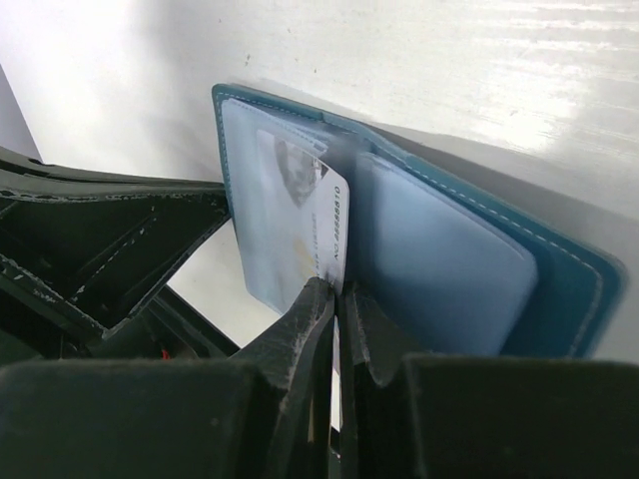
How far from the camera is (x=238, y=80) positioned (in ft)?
0.57

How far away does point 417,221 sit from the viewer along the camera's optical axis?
0.381 feet

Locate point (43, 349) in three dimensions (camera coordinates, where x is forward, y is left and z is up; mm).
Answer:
(169, 105, -42)

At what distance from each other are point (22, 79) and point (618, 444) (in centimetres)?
53.3

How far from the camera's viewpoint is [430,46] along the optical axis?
106mm

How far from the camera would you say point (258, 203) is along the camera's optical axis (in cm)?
17.1

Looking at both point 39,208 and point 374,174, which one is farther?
point 39,208

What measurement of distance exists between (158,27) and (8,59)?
0.34 metres

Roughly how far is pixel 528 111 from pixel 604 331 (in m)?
0.06

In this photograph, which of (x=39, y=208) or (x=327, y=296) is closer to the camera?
(x=327, y=296)

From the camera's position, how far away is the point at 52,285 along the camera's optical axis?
0.559 ft

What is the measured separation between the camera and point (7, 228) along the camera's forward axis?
0.16m

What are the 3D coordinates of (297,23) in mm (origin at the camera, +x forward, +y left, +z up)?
(137, 7, 69)

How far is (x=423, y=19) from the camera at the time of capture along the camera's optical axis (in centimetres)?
10.5

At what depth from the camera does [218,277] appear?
10.86 inches

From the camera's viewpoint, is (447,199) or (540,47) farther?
(447,199)

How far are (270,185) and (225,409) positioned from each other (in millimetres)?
126

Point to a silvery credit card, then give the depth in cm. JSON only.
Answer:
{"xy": [311, 215], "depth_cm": 14.1}
